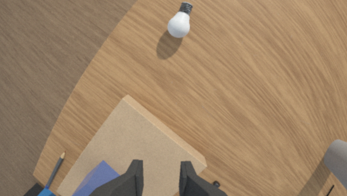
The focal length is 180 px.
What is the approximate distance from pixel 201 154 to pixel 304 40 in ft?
0.724

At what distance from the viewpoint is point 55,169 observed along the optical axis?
0.754 ft

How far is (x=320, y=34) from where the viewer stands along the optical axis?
198 mm

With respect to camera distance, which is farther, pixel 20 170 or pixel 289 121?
pixel 20 170

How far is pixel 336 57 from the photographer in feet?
0.669

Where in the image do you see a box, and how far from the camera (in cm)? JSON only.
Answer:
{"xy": [129, 143], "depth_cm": 19.9}

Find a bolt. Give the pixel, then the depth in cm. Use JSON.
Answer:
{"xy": [329, 192], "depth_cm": 24.9}

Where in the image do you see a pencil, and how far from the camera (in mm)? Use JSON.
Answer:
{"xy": [55, 170], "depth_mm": 230}

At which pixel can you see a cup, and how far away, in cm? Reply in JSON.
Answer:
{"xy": [346, 165], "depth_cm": 17.4}

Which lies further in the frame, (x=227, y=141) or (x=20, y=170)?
(x=20, y=170)

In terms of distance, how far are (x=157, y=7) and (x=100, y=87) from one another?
121 millimetres

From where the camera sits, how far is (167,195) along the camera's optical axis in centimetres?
21.3

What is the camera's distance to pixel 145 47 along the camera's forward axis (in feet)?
0.671

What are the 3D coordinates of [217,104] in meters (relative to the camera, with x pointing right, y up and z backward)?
(0.055, -0.008, -0.218)

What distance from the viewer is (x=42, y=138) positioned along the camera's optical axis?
1095 mm

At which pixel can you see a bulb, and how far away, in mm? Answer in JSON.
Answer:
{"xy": [181, 21], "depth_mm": 177}

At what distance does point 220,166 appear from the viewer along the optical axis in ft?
0.768

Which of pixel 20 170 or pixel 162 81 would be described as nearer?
pixel 162 81

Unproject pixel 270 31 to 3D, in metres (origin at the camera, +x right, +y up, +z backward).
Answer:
(0.126, 0.087, -0.200)

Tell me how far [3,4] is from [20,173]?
5.178ft

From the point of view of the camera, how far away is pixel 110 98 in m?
0.216

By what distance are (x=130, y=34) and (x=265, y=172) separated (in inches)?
10.85
